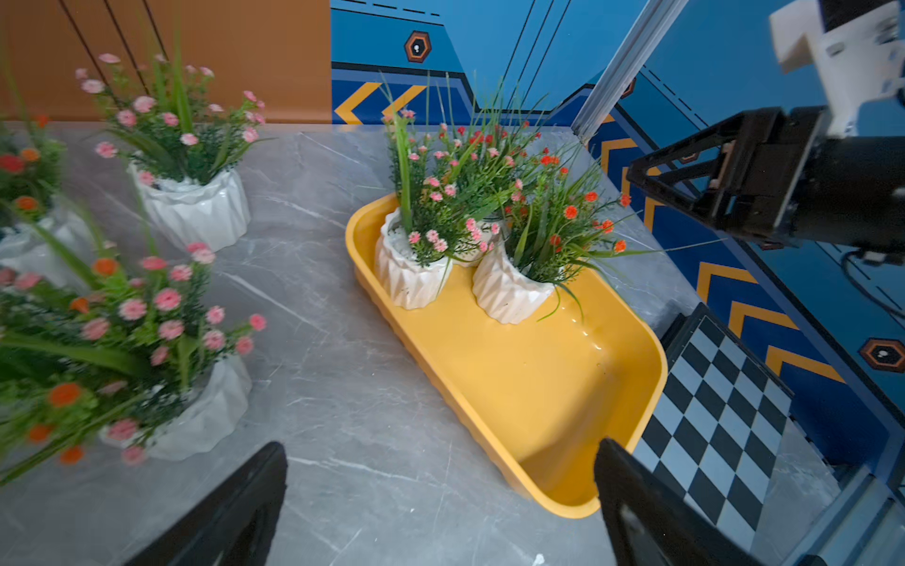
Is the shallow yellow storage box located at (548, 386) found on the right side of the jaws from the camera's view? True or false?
true
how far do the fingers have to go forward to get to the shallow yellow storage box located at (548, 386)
around 229 millimetres
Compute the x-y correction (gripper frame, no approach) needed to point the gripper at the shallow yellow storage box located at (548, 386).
right by 130 millimetres and down by 199 millimetres
